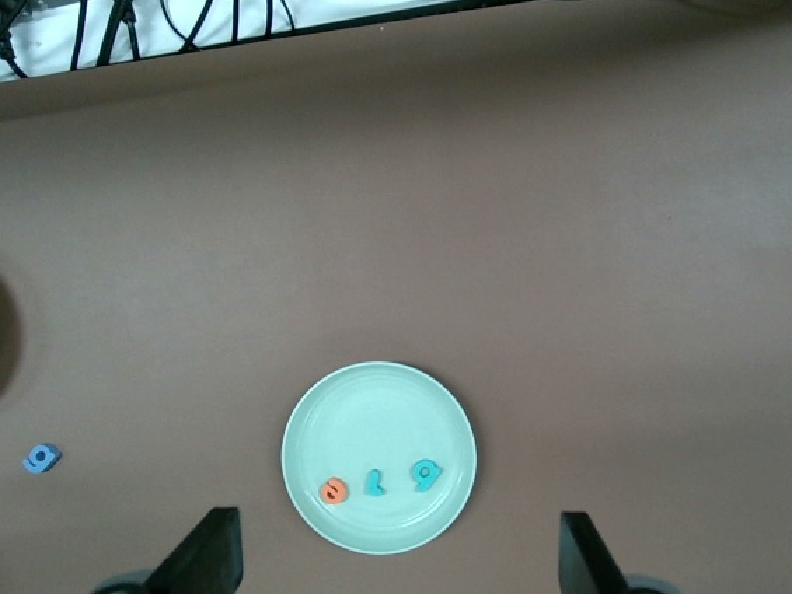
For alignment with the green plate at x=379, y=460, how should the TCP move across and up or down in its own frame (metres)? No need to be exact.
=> left 0.05 m and down 0.13 m
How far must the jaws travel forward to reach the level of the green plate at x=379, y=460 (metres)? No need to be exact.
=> 0.40 m
